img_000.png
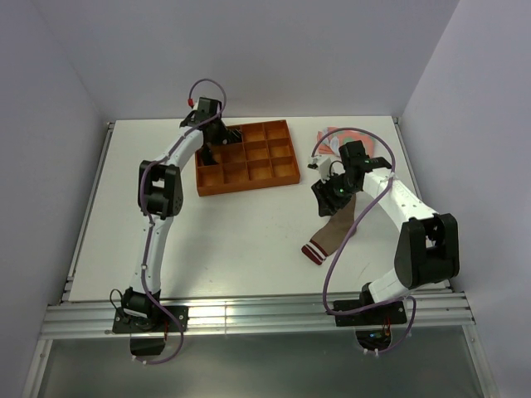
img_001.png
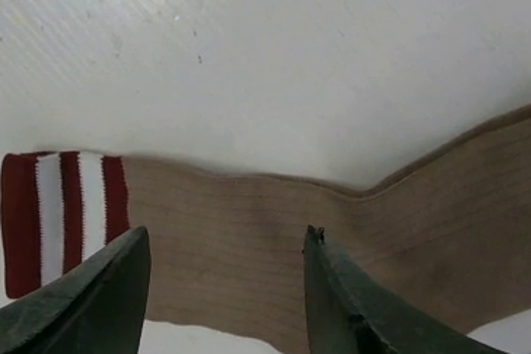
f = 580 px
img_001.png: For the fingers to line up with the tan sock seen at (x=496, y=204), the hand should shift 9.9 cm right.
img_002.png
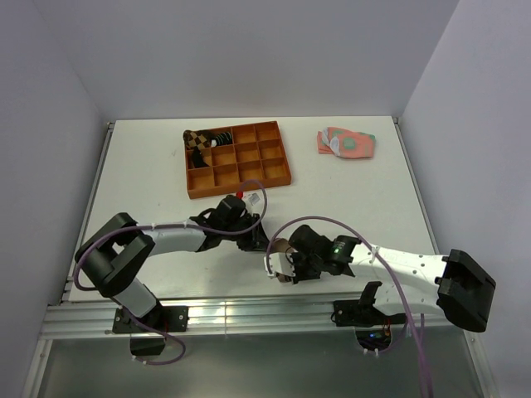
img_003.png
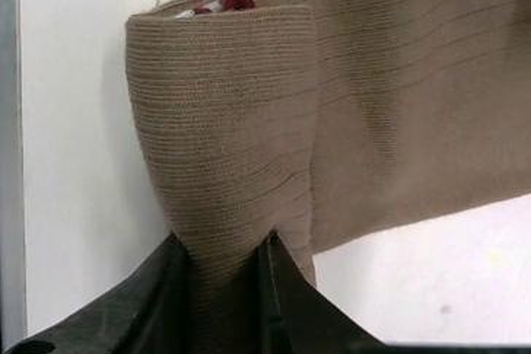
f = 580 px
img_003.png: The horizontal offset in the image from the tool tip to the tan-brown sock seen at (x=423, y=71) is 5.1 cm right.
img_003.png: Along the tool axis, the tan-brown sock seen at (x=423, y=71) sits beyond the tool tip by 3.4 cm.
